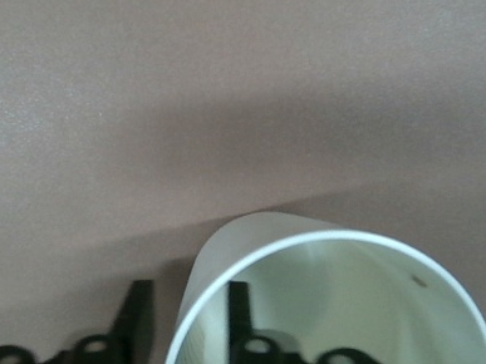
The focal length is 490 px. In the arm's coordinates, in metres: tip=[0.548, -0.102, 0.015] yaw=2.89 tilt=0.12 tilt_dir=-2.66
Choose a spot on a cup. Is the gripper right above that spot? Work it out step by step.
Cup: pixel (366, 303)
Where the gripper would land: (188, 327)
Offset right in the picture ≈ 0.065 m
Offset up in the picture ≈ 0.002 m
Picture right, in the arm's axes = (cos(yaw), sin(yaw)) = (cos(2.89), sin(2.89)) = (-0.969, 0.249)
Picture up, in the arm's axes = (-sin(yaw), cos(yaw)) = (-0.249, -0.969)
Move = offset right × picture right + offset up × picture up = 0.065 × (-0.969, 0.249) + 0.002 × (-0.249, -0.969) = (-0.063, 0.014) m
New position = tip + move = (0.548, -0.102) + (-0.063, 0.014) = (0.485, -0.088) m
Distance to move = √((-0.063)² + 0.014²) = 0.065 m
Lined up (within 0.02 m)? 0.065 ≥ 0.02, so no
